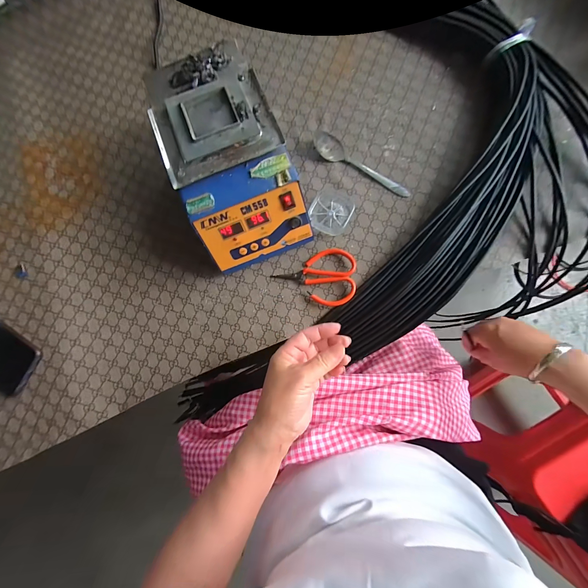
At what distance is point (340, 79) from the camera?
15.93 inches

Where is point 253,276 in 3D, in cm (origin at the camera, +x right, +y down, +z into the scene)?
(-5.8, -2.5, 38.0)

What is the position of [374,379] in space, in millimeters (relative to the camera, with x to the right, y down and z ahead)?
(106, 112, 350)

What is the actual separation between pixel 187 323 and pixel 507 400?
3.364 ft

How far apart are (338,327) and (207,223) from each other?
193mm

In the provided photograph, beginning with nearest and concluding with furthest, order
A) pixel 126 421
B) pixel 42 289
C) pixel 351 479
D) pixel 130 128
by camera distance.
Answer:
1. pixel 351 479
2. pixel 42 289
3. pixel 130 128
4. pixel 126 421

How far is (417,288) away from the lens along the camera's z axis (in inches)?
13.80

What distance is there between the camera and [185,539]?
0.777 feet

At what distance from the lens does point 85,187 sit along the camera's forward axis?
41.0cm

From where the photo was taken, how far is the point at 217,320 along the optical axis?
1.222 feet

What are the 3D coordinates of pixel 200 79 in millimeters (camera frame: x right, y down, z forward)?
(-110, -252, 313)

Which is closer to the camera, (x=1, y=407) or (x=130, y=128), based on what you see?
(x=1, y=407)

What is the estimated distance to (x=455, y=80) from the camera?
0.39 metres

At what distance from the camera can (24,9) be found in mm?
442

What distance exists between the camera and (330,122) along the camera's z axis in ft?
1.31

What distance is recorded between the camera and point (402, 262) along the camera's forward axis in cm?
35.0

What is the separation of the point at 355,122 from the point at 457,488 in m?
0.49

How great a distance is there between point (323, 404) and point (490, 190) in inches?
13.56

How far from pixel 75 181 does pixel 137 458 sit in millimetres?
876

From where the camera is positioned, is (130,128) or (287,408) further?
(130,128)

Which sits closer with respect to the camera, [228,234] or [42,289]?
[228,234]

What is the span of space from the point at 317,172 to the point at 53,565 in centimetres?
125.1

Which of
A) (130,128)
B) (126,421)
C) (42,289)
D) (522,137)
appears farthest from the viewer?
(126,421)
